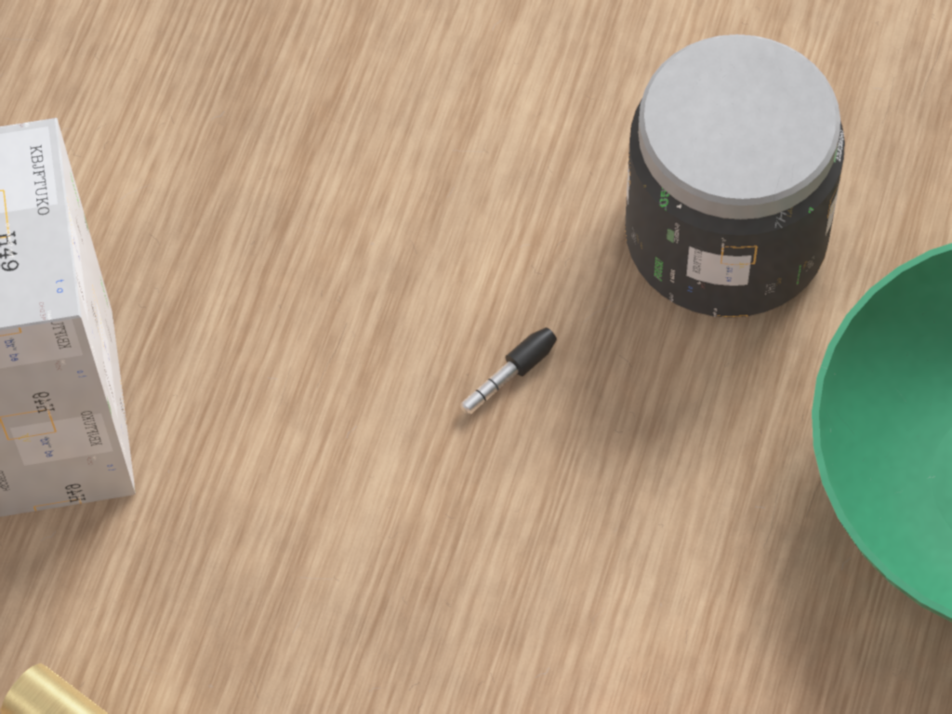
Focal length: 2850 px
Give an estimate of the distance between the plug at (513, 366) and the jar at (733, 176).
5.2 inches

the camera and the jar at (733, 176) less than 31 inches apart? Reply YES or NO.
NO

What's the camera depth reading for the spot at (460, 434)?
47.9 inches

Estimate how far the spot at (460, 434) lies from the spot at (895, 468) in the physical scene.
7.2 inches

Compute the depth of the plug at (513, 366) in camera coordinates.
48.1 inches

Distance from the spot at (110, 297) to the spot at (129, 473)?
3.8 inches

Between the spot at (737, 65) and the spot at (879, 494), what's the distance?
7.4 inches

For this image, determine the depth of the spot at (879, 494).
46.7 inches

